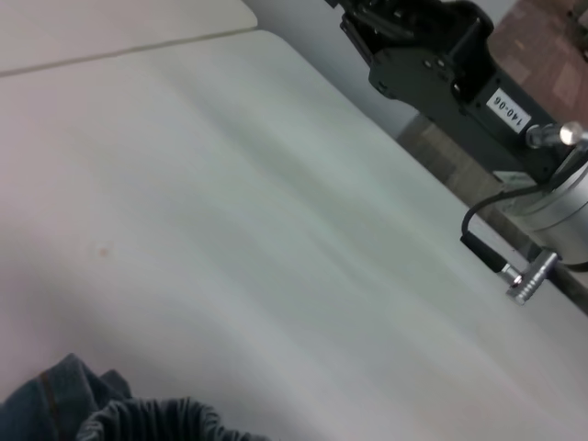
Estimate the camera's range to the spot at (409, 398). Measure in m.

0.376 m

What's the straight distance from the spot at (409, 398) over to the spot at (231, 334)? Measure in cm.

13.2 cm

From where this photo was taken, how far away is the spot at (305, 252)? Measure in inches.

16.4 in

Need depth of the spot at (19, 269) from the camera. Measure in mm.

288 mm

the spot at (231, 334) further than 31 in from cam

nope

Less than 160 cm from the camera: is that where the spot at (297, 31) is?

yep

